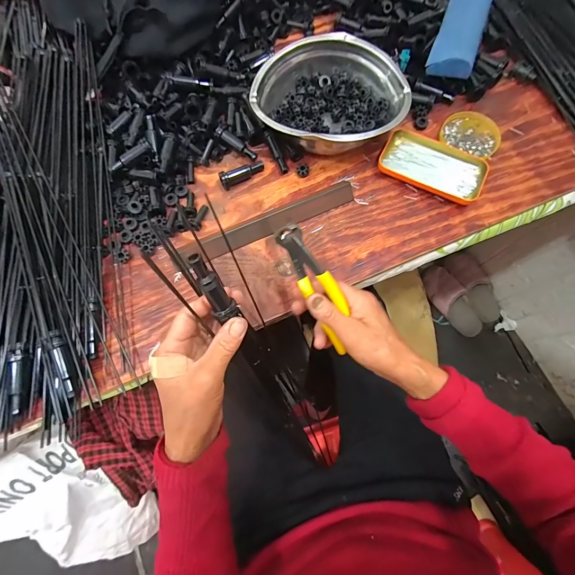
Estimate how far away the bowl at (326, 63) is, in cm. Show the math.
Endpoints: (248, 94), (411, 94)
True size ~ 23.4 cm
Size in pixels = 411 - 248 = 163 px
Focal length ~ 320 px
Depth = focal length * true size / size in pixels = 320 * 23.4 / 163 = 45.9 cm
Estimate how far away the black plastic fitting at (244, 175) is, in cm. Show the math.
Endpoints: (220, 183), (262, 162)
True size ~ 6.7 cm
Size in pixels = sqrt((262 - 220)**2 + (183 - 162)**2) = 47 px
Depth = focal length * true size / size in pixels = 320 * 6.7 / 47 = 45.6 cm
